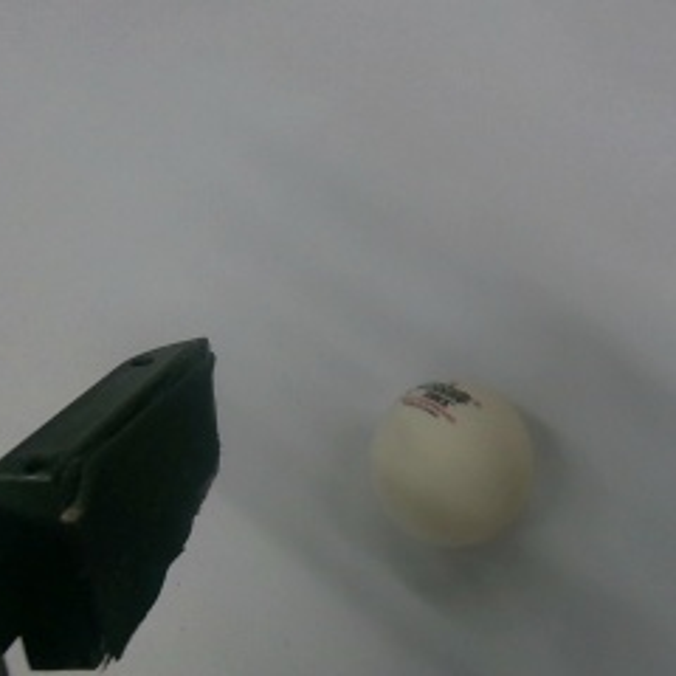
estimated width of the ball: 1.5 in
